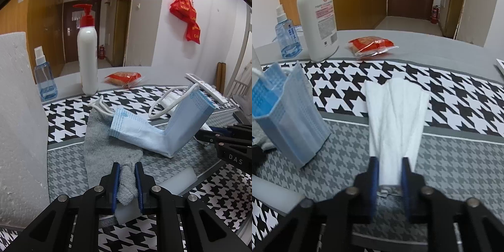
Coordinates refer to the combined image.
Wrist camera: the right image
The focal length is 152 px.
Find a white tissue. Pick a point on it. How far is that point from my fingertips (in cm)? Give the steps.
Where the fingertips would meet: at (390, 164), depth ≈ 12.9 cm
White tissue: at (396, 115), depth ≈ 13.9 cm
Ahead = object depth − fingertip depth = 13.9 − 12.9 = 1.0 cm
Right of the fingertips ≈ 0.6 cm
Down from the fingertips ≈ -4.3 cm
Distance = √(ahead² + right² + down²) = √(1.0² + 0.6² + (-4.3)²) = 4.5 cm
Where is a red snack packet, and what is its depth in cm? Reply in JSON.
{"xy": [371, 45], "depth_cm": 22.5}
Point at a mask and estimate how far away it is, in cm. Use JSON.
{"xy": [287, 115], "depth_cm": 7.0}
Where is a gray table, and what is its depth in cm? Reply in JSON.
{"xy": [438, 48], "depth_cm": 27.7}
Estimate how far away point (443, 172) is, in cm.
12.7
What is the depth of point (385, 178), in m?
0.110
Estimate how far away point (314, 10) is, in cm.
16.5
